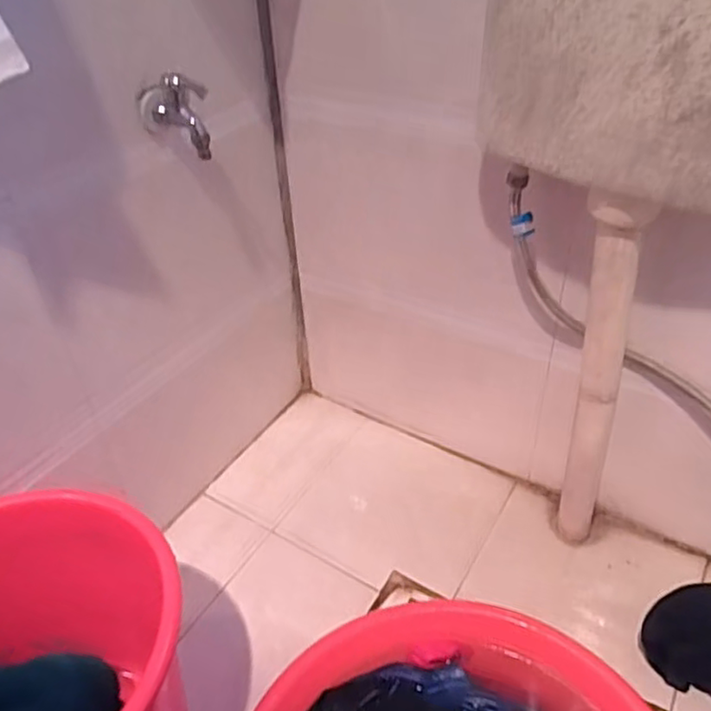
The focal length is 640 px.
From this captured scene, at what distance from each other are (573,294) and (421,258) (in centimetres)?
24.5

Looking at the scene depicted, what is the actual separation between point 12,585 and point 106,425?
22.1 cm

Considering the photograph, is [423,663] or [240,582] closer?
[423,663]

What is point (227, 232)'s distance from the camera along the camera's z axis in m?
0.966

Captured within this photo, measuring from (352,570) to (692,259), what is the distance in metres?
0.655

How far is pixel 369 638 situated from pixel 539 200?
0.584 metres

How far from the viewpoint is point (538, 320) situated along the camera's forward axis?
3.040ft

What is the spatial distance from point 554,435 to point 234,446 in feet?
1.838

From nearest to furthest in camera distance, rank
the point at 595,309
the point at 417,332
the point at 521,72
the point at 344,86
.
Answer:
1. the point at 521,72
2. the point at 595,309
3. the point at 344,86
4. the point at 417,332

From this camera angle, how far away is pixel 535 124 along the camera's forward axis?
2.168ft

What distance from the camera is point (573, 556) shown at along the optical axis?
1.018 m

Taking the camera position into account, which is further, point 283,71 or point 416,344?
point 416,344

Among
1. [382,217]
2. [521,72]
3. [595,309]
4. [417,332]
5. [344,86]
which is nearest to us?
[521,72]

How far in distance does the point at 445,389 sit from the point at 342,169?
1.412 feet

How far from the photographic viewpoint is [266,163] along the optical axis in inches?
39.16

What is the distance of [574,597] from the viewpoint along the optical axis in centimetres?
96.7

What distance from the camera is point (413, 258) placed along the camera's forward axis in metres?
1.018

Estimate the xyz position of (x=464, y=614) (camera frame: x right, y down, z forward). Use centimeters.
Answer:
(13.3, 31.7, 78.9)

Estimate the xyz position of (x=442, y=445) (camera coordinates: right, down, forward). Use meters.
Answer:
(0.164, 0.171, 1.217)

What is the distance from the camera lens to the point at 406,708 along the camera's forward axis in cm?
73.6

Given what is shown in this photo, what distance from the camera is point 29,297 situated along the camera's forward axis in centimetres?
73.7

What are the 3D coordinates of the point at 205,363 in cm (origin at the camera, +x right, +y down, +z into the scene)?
(-23.9, 1.3, 102.7)

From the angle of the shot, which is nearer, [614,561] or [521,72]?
[521,72]
